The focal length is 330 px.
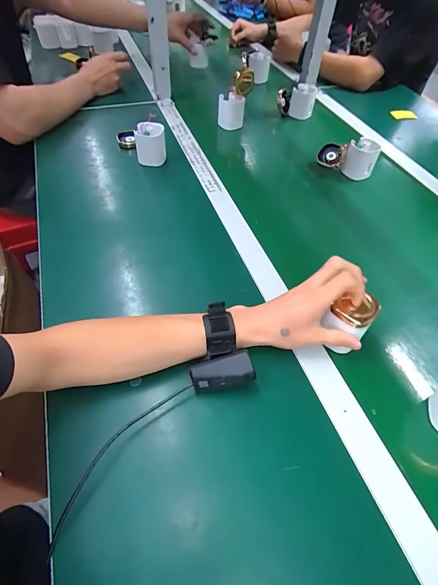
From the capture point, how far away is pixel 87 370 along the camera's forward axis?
34.4cm

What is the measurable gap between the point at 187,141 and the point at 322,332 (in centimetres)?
54.0

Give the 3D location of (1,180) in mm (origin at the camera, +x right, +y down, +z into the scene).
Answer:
(-517, -265, 785)

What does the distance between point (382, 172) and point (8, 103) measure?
0.735 meters

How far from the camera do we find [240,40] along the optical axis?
1099 millimetres

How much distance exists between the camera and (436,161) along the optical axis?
92.2cm

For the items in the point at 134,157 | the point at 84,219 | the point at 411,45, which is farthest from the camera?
the point at 411,45

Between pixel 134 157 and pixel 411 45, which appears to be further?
pixel 411 45

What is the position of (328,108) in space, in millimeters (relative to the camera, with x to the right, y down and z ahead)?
(279, -468, 838)

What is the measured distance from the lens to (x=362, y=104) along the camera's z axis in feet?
3.126

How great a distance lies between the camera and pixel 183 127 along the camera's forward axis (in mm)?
778

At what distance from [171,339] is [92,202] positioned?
34.4 cm

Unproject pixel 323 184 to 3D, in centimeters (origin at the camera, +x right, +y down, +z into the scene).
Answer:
(21.9, -22.4, 68.9)

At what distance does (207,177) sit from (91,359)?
17.21 inches

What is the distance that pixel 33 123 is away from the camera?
0.666 meters

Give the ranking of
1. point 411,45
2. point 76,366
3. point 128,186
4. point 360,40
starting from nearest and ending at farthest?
point 76,366
point 128,186
point 411,45
point 360,40

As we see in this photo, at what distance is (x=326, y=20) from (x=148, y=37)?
0.574 meters

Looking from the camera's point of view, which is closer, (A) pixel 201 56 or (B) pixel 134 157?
(B) pixel 134 157

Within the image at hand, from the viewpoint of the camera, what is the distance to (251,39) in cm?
111.0

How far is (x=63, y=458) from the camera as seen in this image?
0.350m

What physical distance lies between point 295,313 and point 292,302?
1.3 centimetres

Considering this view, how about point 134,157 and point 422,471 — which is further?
point 134,157

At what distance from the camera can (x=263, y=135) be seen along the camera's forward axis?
2.793ft
